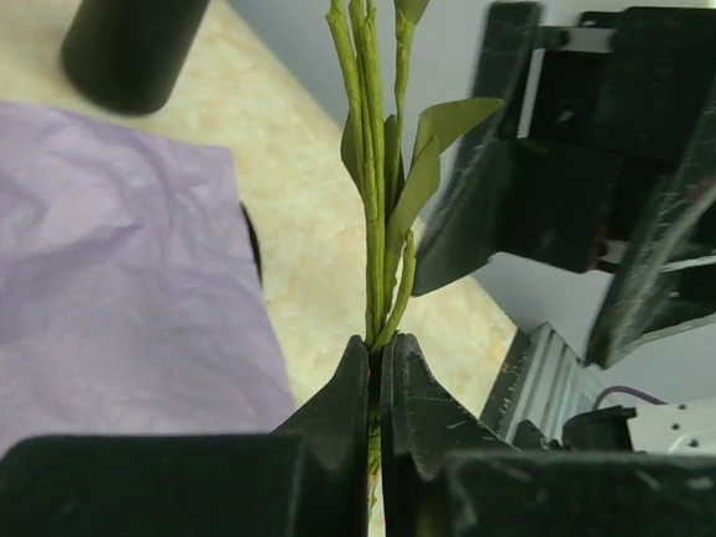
### Is pixel <224, 38> further back in the scene than pixel <537, 50>?
yes

### Is it pixel <445, 108> or pixel <433, 334> that's farther from the camera?
pixel <433, 334>

### From where this photo was taken, how far away is pixel <247, 380>? Roughly is fine.
0.43 metres

### Along the viewing direction, how far away is pixel <528, 20>? Roughly is fine.
0.20 metres

### What distance is pixel <444, 281> from the camera at? Roughly is fine.
0.19 metres

